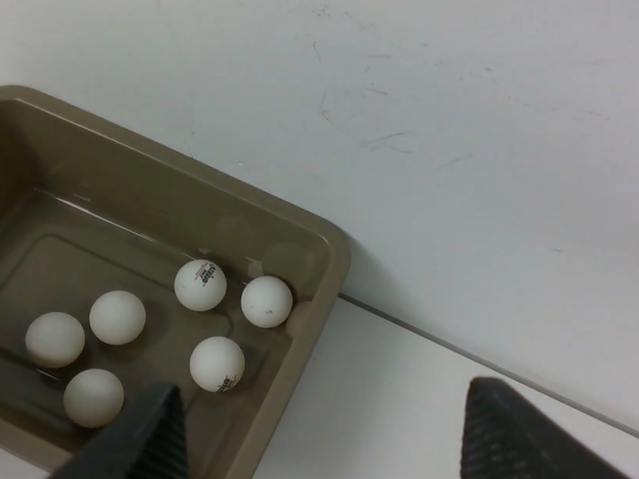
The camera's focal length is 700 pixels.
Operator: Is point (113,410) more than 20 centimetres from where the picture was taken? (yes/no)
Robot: yes
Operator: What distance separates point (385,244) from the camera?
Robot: Seen from the camera, point (385,244) lies at a depth of 49.7 centimetres.
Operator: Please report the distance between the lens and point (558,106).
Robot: Relative to the camera, point (558,106) sits at a depth of 34.0 centimetres.
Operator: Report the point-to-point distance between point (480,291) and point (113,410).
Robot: In the real scene, point (480,291) and point (113,410) are separated by 26.7 centimetres, point to point.
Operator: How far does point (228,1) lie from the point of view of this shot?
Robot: The depth of point (228,1) is 37.5 centimetres.
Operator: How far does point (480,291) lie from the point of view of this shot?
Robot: Relative to the camera, point (480,291) sits at a depth of 49.4 centimetres.
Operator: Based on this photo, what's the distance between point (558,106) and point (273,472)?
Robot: From point (558,106) to point (273,472) it is 31.7 centimetres.
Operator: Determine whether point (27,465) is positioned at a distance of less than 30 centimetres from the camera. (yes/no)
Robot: no
